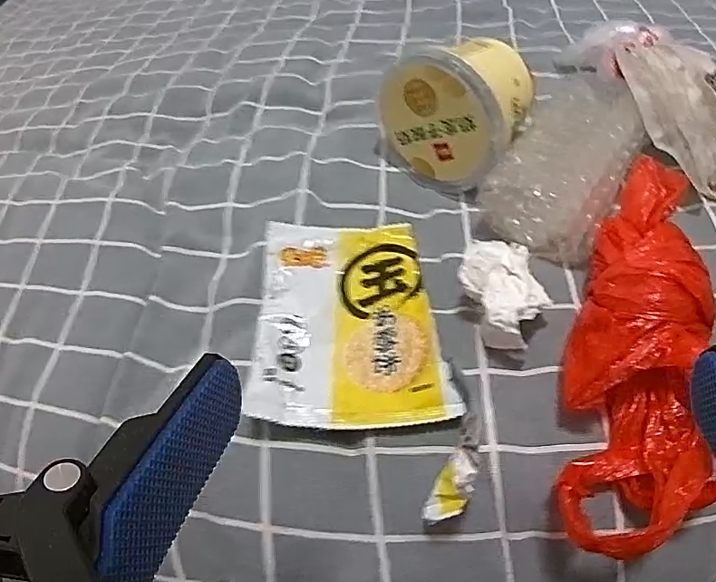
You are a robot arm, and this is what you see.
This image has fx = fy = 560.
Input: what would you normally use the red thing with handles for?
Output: carrying things
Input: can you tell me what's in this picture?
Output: an open gripper is over a grey cloth with a white grid, where there's a yellow and white snack wrapper, a torn scrap, a crumpled white tissue, a pale yellow tub on its side, a red plastic bag and some clear bubble wrap.
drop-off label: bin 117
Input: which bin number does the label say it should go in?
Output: bin 117
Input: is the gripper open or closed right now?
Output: open
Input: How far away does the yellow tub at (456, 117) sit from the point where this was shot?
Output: I'd estimate 289 mm.
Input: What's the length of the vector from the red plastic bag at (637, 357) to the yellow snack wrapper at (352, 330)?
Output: I'd say 126 mm.
